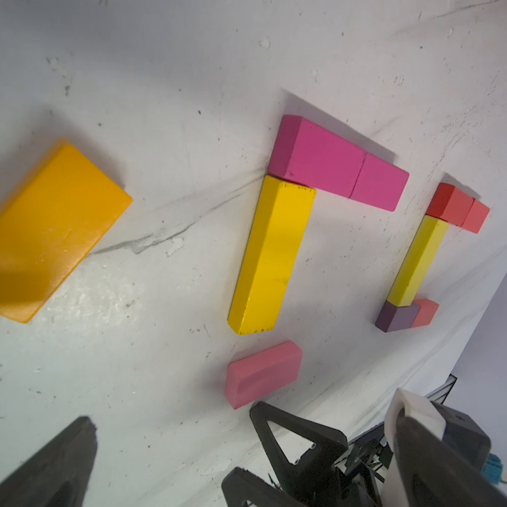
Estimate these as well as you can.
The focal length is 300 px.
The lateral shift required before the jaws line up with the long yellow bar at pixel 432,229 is 6.8 in right.
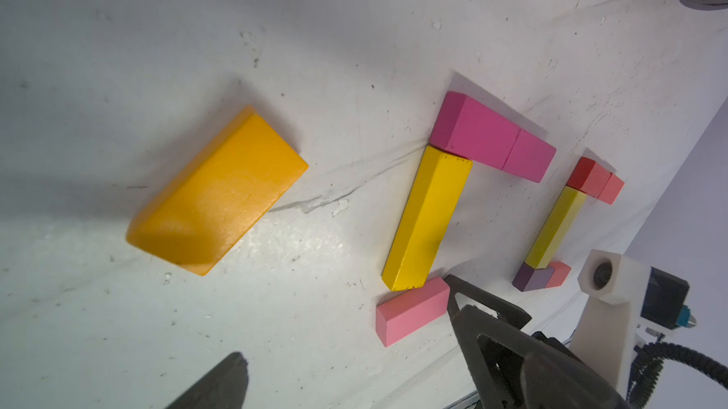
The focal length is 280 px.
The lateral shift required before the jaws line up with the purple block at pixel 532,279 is 6.4 in right.
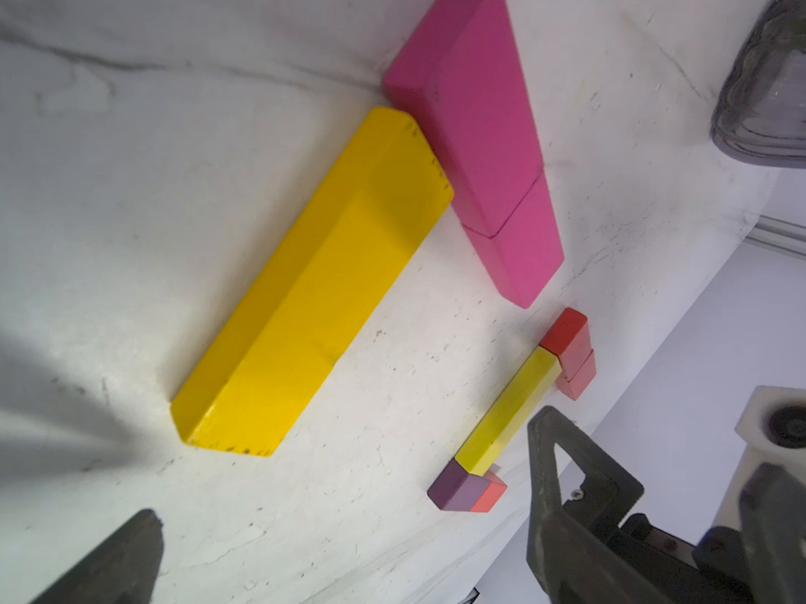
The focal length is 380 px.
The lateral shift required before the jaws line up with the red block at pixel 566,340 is 5.2 in right.
